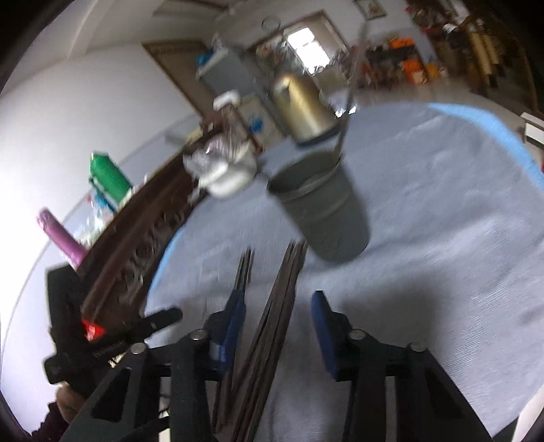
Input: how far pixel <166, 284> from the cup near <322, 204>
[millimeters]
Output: 404 millimeters
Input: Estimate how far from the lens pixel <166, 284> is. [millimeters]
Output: 419 millimeters
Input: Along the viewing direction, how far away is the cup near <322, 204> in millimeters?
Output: 160 millimeters
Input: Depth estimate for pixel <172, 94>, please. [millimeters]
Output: 1830 millimeters
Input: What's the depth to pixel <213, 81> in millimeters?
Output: 2260 millimeters
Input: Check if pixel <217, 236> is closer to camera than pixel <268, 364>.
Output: no
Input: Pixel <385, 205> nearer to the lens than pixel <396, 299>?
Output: no
